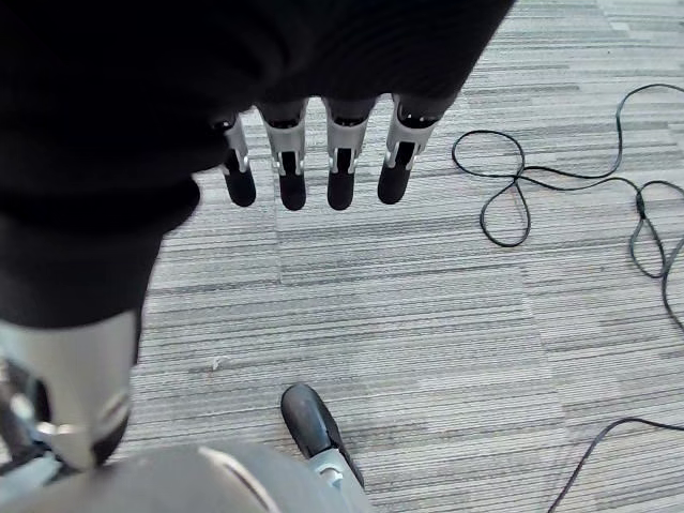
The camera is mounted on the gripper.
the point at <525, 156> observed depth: 78.2 centimetres
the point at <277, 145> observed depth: 14.4 centimetres
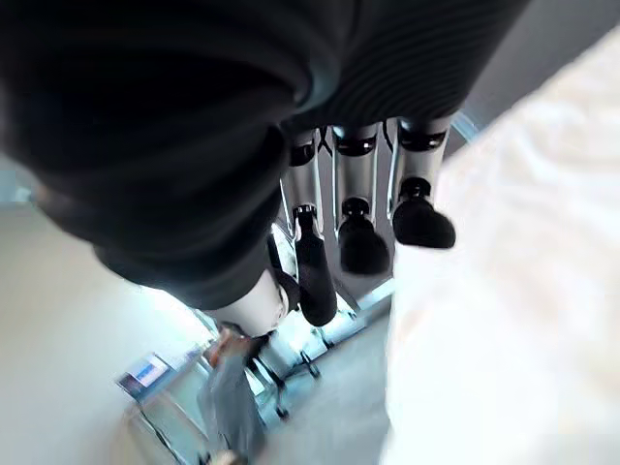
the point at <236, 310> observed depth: 9.4 centimetres
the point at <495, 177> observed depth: 47.7 centimetres
